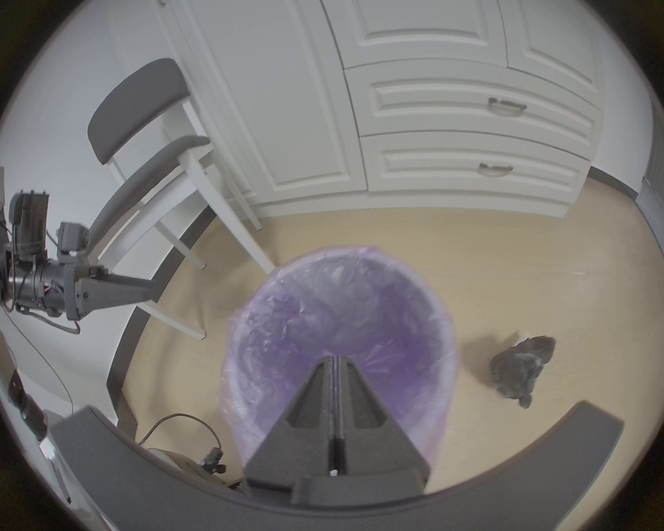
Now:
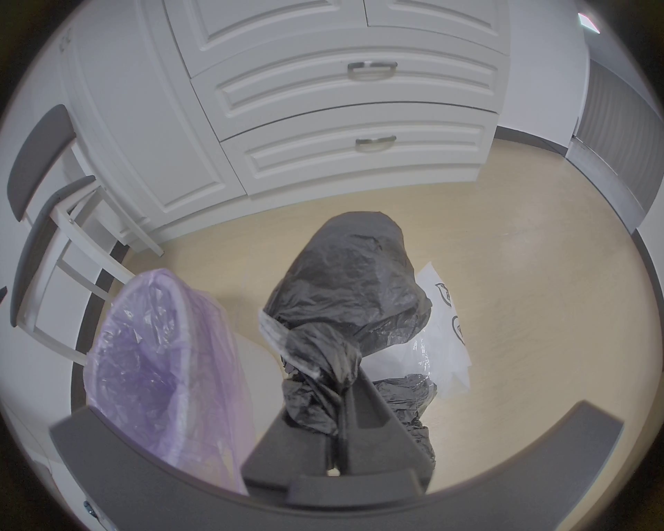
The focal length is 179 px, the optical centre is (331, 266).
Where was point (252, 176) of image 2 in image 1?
[379, 175]
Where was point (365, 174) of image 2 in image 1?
[478, 194]
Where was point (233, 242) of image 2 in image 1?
[347, 231]
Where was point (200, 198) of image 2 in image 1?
[319, 184]
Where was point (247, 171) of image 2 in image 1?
[376, 169]
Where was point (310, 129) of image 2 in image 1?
[445, 145]
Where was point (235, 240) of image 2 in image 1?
[348, 229]
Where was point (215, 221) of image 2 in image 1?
[324, 208]
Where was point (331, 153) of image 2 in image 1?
[456, 170]
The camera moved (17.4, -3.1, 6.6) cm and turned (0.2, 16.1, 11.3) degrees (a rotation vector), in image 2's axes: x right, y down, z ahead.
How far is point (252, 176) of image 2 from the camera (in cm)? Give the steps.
Match in image 1: (379, 175)
Lens distortion: too large to triangulate
Depth ≈ 46.3 cm
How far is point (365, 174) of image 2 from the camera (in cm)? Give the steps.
Match in image 1: (478, 194)
Lens distortion: too large to triangulate
Depth ≈ 49.7 cm
